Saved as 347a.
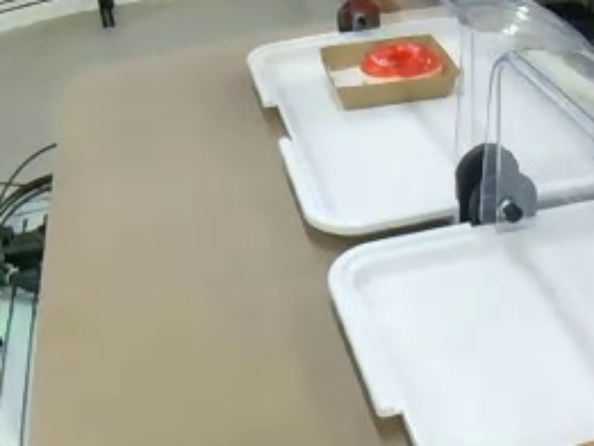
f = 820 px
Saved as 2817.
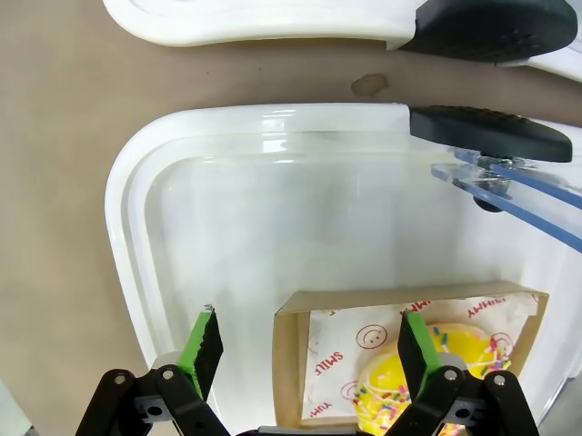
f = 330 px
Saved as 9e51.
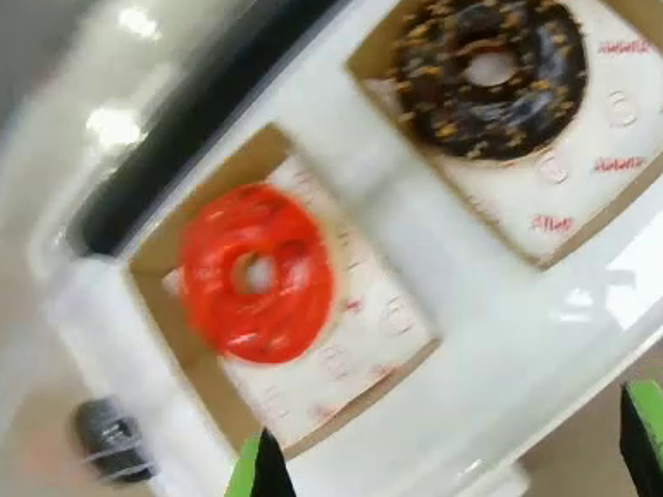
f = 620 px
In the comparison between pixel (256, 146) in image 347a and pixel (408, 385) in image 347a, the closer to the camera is pixel (408, 385) in image 347a.
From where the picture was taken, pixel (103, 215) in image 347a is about 31.3 in away.
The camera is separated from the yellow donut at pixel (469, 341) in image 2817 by 5.7 in.
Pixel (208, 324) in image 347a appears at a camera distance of 25.0 in.
